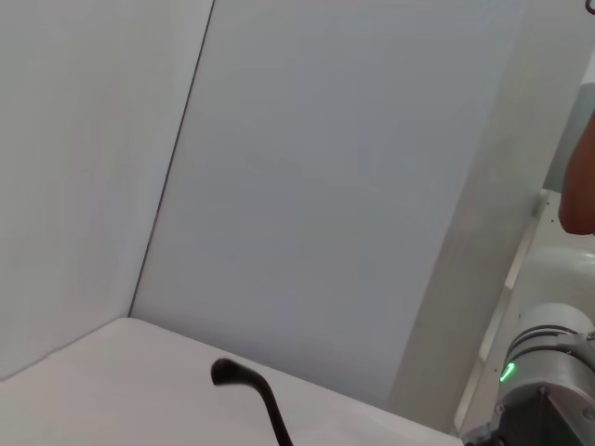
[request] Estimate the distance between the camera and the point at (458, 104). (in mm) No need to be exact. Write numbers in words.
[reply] Seven hundred twenty-eight millimetres
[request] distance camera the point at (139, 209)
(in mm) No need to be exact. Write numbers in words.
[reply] Seven hundred fifty-six millimetres
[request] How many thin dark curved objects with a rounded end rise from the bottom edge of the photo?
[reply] One
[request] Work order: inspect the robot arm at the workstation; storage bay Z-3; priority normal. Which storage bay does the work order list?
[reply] The work order lists storage bay Z-3.
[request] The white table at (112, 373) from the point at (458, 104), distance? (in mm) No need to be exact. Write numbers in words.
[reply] Five hundred thirty-four millimetres
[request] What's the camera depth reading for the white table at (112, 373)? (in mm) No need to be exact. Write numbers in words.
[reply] Six hundred fifty-two millimetres
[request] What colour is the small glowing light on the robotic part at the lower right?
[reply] Green
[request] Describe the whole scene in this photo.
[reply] A tilted view shows a pale, nearly empty surface with plain light-coloured panels behind it. A thin dark curved object pokes up from the bottom edge, and part of a grey and white robotic device with a small glowing light is at the lower right.
